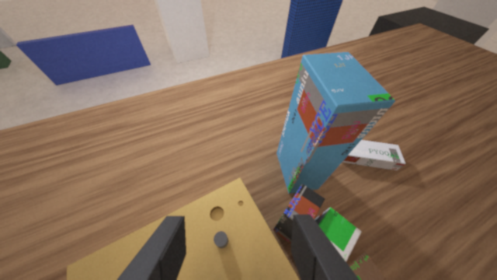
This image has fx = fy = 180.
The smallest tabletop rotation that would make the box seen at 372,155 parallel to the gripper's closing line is 11°.
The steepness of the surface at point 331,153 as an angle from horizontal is 90°.
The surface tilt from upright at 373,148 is 90°.
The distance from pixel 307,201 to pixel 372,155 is 143mm.
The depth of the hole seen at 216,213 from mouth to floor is 7mm.
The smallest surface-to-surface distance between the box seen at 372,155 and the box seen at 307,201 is 96mm.
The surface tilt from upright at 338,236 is 90°.
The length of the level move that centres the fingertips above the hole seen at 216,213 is 36mm.
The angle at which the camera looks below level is 53°.
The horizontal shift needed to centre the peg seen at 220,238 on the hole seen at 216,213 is 23mm.
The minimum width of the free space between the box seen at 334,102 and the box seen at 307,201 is 15mm.
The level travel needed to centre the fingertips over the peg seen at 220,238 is 17mm.
